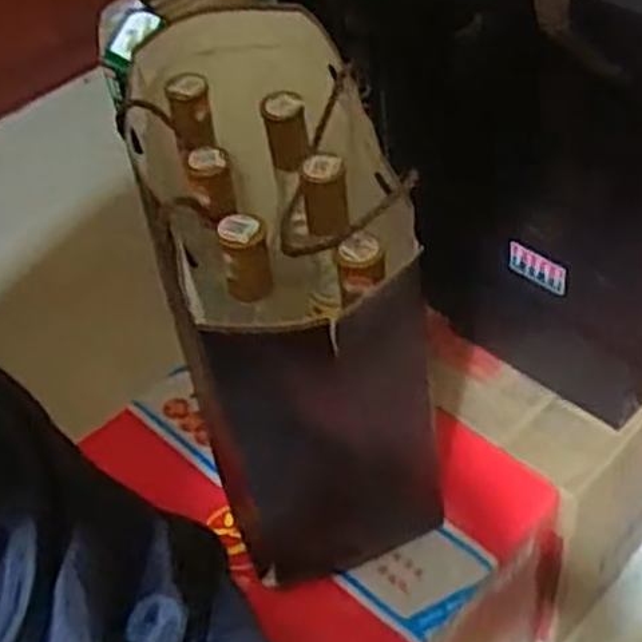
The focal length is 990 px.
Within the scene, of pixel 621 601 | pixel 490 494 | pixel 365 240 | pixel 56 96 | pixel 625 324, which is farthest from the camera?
pixel 56 96

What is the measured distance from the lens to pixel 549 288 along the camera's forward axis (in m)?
0.73

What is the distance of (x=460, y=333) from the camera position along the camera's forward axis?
0.85 metres

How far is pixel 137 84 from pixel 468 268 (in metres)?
0.29

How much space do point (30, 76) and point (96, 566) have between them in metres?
1.29

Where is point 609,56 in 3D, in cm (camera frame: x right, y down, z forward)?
(16.9, -15.5, 56.6)

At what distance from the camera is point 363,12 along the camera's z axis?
687mm

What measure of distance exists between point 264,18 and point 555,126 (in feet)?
0.69

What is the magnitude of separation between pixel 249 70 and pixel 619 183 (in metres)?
0.26

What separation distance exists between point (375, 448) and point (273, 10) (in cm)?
30.3

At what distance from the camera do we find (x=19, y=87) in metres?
1.49

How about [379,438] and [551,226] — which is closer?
[379,438]

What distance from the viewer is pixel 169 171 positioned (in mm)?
613

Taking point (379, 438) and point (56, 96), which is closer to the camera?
point (379, 438)

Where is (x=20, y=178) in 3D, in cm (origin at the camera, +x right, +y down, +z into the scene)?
(-43.0, -20.5, 145.9)

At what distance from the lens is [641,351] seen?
26.91 inches

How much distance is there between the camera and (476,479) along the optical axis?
0.76 meters

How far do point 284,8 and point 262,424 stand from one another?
287 mm

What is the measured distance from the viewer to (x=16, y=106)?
148.7 cm

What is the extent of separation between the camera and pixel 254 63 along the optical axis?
2.226 feet

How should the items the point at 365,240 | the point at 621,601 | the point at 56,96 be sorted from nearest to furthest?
the point at 365,240, the point at 621,601, the point at 56,96

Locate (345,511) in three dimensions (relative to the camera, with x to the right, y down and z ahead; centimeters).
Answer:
(1.6, 12.3, 63.5)

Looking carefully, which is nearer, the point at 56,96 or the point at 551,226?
the point at 551,226
